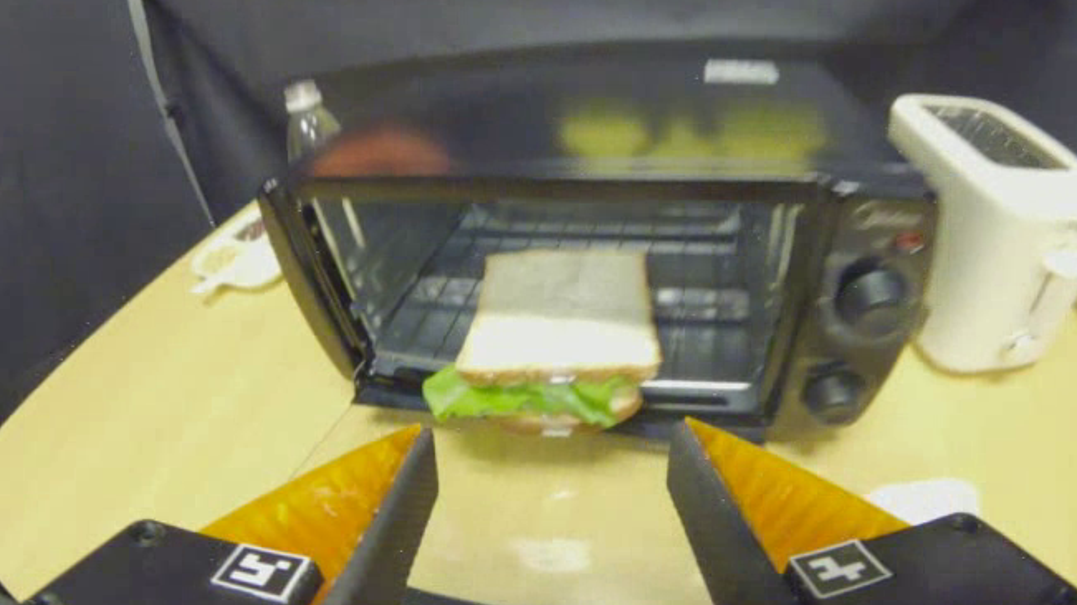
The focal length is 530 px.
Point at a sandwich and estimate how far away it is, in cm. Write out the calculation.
Pixel: (551, 367)
Endpoints: (464, 342), (657, 342)
Size in pixels = 657 - 464 = 193 px
True size ≈ 11.0 cm
Depth = focal length * true size / size in pixels = 530 * 11.0 / 193 = 30.2 cm
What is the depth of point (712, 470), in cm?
11.4
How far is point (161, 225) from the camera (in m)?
0.756
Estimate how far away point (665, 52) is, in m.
0.589
